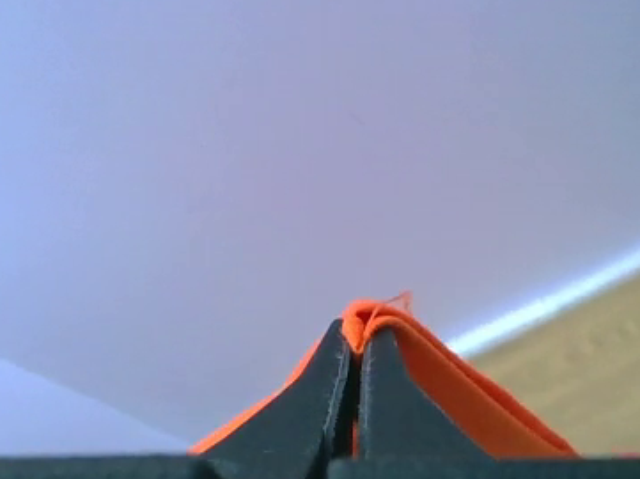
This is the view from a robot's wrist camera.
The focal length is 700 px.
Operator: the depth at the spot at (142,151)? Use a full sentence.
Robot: In camera coordinates, the spot at (142,151) has a depth of 0.712 m.
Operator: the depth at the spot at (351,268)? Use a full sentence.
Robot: In camera coordinates, the spot at (351,268) has a depth of 0.793 m.
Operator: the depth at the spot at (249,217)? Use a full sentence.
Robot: In camera coordinates, the spot at (249,217) has a depth of 0.758 m.
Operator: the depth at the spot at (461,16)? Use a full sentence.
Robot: In camera coordinates, the spot at (461,16) has a depth of 0.566 m.
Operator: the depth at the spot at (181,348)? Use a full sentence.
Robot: In camera coordinates, the spot at (181,348) has a depth of 0.943 m.
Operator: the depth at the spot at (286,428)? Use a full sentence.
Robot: In camera coordinates, the spot at (286,428) has a depth of 0.090 m.
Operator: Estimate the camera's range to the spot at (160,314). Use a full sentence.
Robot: The distance between the lens and the spot at (160,314) is 0.898 m.
